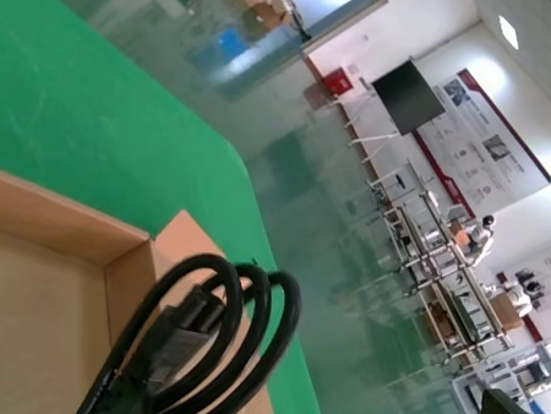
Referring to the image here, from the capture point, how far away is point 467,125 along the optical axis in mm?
6002

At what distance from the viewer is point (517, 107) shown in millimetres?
5963

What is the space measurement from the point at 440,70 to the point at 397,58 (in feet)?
1.985

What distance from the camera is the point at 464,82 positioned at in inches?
245.22

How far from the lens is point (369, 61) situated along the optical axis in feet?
21.113

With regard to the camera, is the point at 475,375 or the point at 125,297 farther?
the point at 475,375

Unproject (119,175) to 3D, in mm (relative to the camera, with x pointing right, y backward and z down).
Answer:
(-184, -578, -37)

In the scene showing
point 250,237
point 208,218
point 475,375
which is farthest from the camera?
point 475,375

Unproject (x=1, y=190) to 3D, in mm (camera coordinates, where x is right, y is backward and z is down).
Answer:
(-186, -334, -11)

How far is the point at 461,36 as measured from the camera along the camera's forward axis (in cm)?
651.0

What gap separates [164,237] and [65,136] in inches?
6.44

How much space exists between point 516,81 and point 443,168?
1590 mm

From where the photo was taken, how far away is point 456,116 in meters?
6.077

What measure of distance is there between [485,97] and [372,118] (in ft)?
4.975

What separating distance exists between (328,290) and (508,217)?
327.0 cm

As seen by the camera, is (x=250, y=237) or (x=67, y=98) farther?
(x=250, y=237)

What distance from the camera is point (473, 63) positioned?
6.320 m

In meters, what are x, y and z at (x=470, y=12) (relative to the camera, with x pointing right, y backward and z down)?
(2.667, -6.369, -2.656)

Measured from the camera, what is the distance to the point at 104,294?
1.423ft

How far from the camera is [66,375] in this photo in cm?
36.4

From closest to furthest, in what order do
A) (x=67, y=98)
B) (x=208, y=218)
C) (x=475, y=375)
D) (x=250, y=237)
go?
1. (x=67, y=98)
2. (x=208, y=218)
3. (x=250, y=237)
4. (x=475, y=375)

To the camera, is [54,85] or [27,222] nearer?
[27,222]

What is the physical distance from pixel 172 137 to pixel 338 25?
558.7cm
